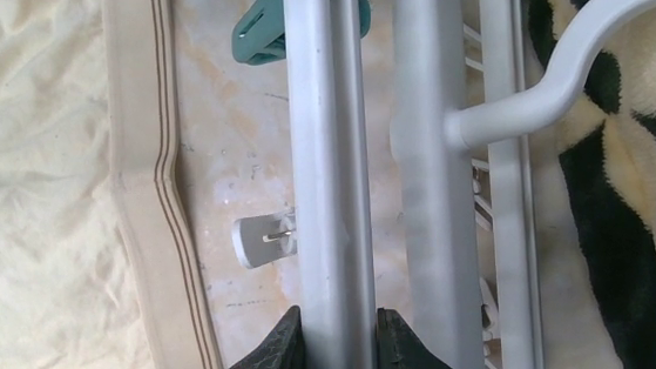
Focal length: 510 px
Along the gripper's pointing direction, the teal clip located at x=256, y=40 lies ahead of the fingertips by 8.3 cm.
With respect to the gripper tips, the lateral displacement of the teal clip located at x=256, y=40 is 3.1 cm to the left.
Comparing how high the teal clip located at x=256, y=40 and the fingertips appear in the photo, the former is higher.
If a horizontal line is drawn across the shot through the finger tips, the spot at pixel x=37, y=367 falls below it.
